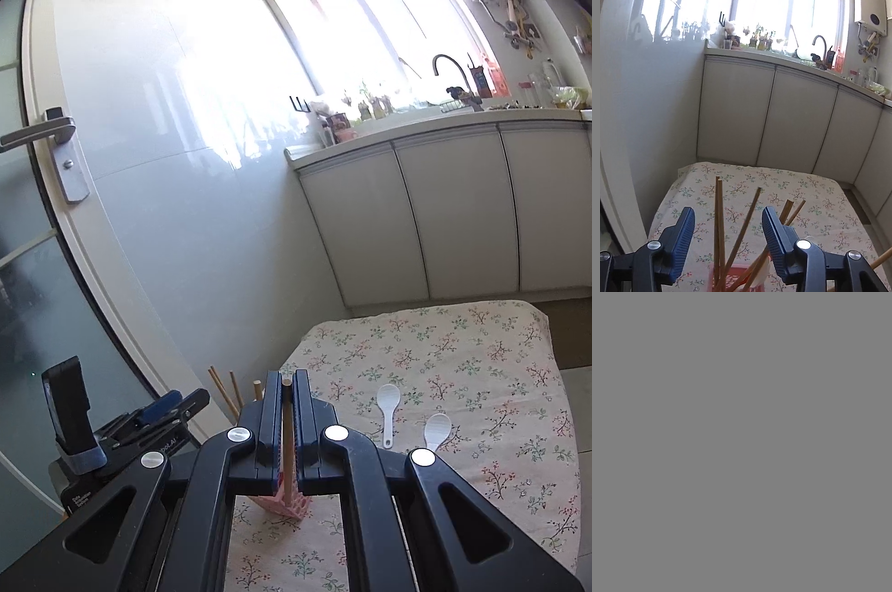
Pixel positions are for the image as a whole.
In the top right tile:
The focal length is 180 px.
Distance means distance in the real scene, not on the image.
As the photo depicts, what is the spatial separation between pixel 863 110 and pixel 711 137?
40.54 inches

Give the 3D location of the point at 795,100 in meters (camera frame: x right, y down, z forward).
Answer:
(0.296, -0.270, 1.003)

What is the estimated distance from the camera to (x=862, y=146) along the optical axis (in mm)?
1087

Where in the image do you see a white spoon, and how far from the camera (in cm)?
(764, 273), 18.5 cm

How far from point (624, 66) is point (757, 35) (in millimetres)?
1383

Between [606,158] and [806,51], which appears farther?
[806,51]

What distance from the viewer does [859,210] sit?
104.0 cm

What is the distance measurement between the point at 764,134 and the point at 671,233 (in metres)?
1.031

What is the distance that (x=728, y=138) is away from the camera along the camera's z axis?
110.9cm

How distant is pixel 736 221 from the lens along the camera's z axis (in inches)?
16.59

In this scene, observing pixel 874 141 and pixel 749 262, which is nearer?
pixel 749 262

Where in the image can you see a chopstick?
[720, 222]

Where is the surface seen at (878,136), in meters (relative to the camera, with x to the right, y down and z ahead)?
(0.937, -0.093, 1.001)

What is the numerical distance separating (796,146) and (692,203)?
83.2cm

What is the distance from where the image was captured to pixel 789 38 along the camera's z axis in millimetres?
1405

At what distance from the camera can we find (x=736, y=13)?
1331mm

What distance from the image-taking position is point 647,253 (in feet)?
0.196

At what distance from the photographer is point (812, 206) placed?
525 mm
